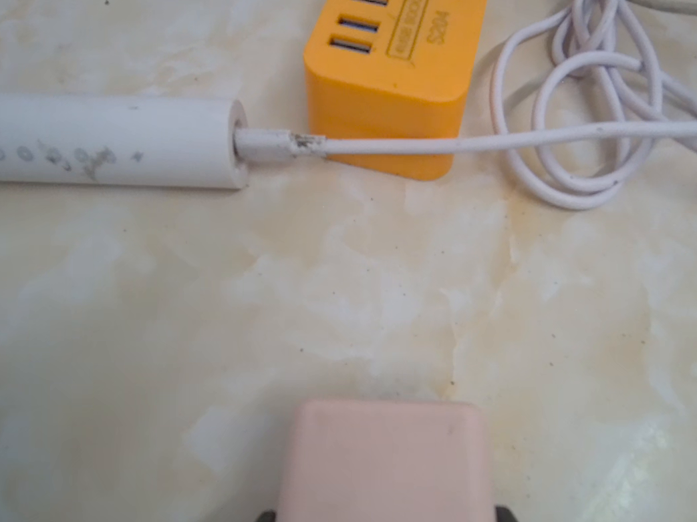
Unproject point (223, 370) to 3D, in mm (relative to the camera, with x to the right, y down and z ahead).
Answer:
(-31, 27, 118)

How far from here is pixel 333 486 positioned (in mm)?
80

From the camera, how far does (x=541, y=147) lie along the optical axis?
0.448 feet

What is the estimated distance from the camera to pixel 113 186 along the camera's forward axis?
14.6 cm

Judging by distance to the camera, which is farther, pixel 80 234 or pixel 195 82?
pixel 195 82

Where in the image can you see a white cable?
[514,135]

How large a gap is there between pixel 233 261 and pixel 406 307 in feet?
0.167

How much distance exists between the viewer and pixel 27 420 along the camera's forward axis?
113mm

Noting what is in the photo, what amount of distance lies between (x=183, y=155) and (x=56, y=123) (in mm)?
34

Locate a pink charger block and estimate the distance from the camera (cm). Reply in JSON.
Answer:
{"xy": [386, 460], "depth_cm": 8.2}

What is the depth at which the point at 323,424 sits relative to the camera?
8.6 centimetres

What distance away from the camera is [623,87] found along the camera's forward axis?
15.3 centimetres

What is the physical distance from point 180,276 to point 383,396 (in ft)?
0.213

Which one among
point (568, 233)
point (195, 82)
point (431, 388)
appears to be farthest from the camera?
point (195, 82)

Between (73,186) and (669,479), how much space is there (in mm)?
182

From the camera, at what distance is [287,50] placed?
0.176 meters

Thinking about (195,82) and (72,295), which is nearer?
(72,295)

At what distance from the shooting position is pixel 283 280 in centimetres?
12.9

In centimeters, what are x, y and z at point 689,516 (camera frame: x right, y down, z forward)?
(8.1, 5.7, 9.7)
